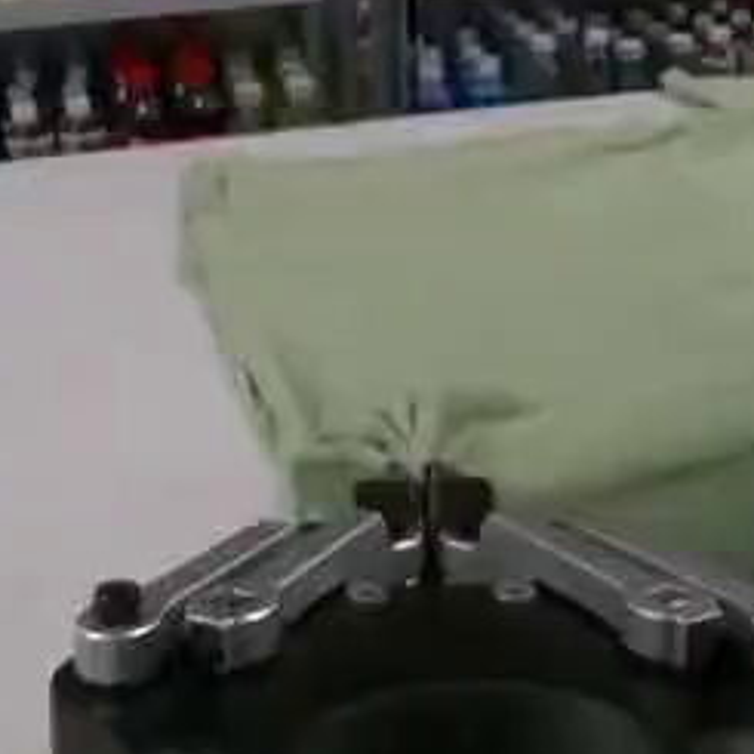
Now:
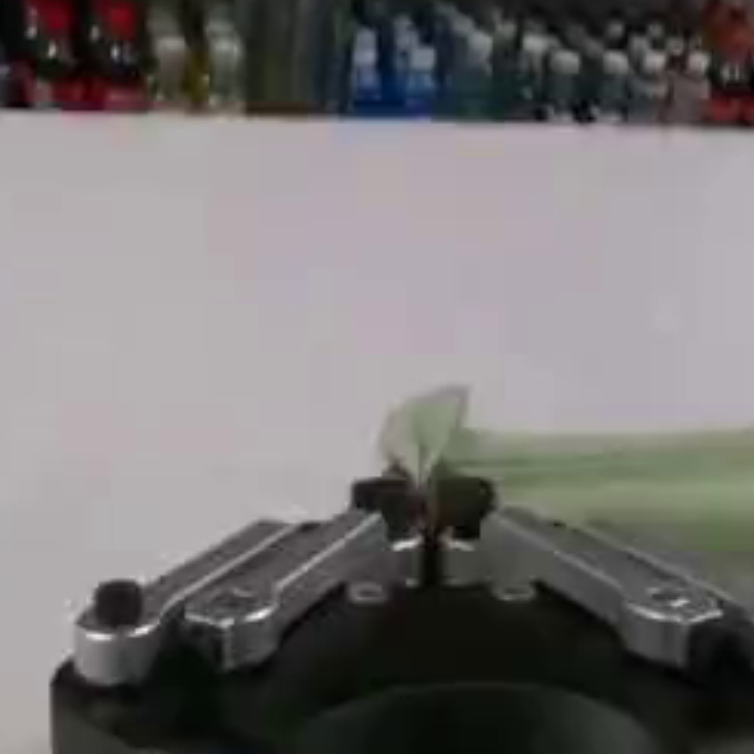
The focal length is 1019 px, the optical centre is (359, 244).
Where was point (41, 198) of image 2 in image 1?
[127, 218]
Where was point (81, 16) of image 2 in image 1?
[164, 75]
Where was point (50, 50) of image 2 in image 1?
[140, 109]
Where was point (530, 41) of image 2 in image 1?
[593, 34]
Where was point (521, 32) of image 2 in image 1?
[583, 27]
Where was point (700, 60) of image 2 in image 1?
out of view
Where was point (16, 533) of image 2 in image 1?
[122, 469]
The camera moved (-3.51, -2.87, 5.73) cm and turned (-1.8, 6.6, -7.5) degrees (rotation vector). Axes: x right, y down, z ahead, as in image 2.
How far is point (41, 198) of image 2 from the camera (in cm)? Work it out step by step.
In image 1: (127, 218)
Lens distortion: small
With the camera's turn undone = (127, 218) rotated by (1.8, -6.6, 7.5) degrees = (7, 146)
Shift in y = 146 − 198 = -52 px
Pixels from centre = 146 − 244 = -98 px
Depth = (focal length × move down − pixels from centre × move ahead) / shift = (1019 × (-2.87) − (-98) × 5.73) / (-52) = (-2924.53 − (-561.54)) / (-52) = -2362.99 / (-52) = 45.4 cm
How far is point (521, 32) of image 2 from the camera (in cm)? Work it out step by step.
In image 1: (583, 27)
Lens distortion: small
With the camera's turn undone = (583, 27) rotated by (1.8, -6.6, 7.5) degrees = (492, 21)
Shift in x = 492 − 521 = -29 px
Pixels from centre = 492 − 359 = 133 px
Depth = (focal length × move right − pixels from centre × move ahead) / shift = (1019 × (-3.51) − 133 × 5.73) / (-29) = (-3576.69 − 762.09) / (-29) = -4338.78 / (-29) = 149.6 cm
